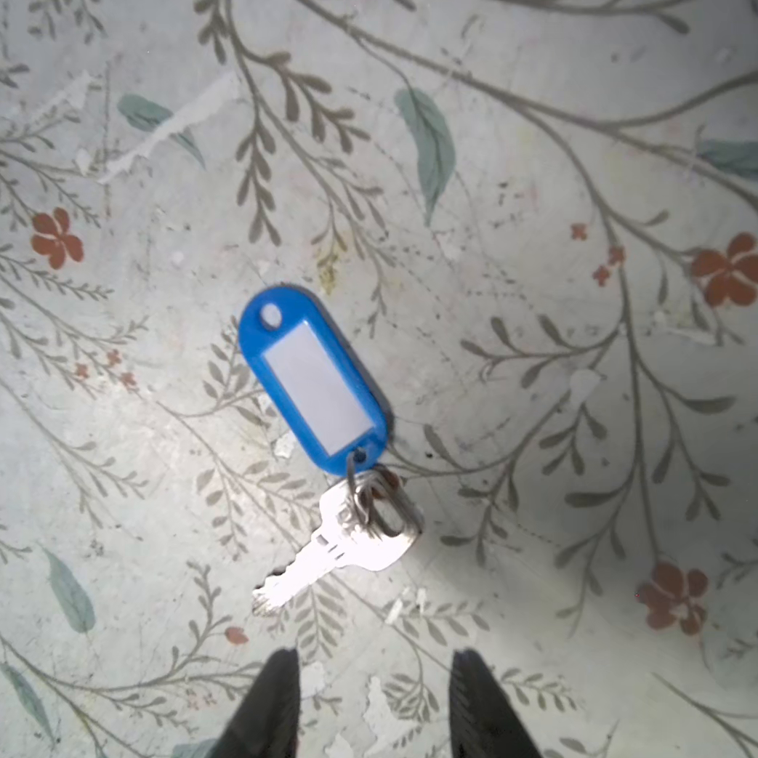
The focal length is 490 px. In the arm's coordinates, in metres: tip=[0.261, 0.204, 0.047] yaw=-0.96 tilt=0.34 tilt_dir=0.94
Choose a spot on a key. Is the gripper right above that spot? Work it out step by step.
Key: pixel (341, 554)
Where the gripper would land: (386, 576)
Offset right in the picture ~ -0.012 m
Offset up in the picture ~ 0.005 m
Picture right, in the arm's axes = (cos(yaw), sin(yaw)) = (cos(-0.96), sin(-0.96)) = (0.574, -0.819)
Picture up, in the arm's axes = (-sin(yaw), cos(yaw)) = (0.819, 0.574)
Move = offset right * picture right + offset up * picture up = -0.012 * (0.574, -0.819) + 0.005 * (0.819, 0.574) = (-0.003, 0.013) m
New position = tip + move = (0.261, 0.204) + (-0.003, 0.013) = (0.258, 0.217) m
Length of the move = sqrt((-0.003)**2 + 0.013**2) = 0.013 m
Lined up (within 0.02 m)? 0.013 < 0.02, so yes
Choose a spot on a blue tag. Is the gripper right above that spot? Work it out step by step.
Blue tag: pixel (315, 379)
Where the gripper would land: (386, 576)
Offset right in the picture ~ -0.018 m
Offset up in the picture ~ 0.049 m
Picture right, in the arm's axes = (cos(yaw), sin(yaw)) = (cos(-0.96), sin(-0.96)) = (0.574, -0.819)
Picture up, in the arm's axes = (-sin(yaw), cos(yaw)) = (0.819, 0.574)
Move = offset right * picture right + offset up * picture up = -0.018 * (0.574, -0.819) + 0.049 * (0.819, 0.574) = (0.030, 0.043) m
New position = tip + move = (0.261, 0.204) + (0.030, 0.043) = (0.291, 0.247) m
Length of the move = sqrt(0.030**2 + 0.043**2) = 0.052 m
Lined up (within 0.02 m)? 0.052 >= 0.02, so no
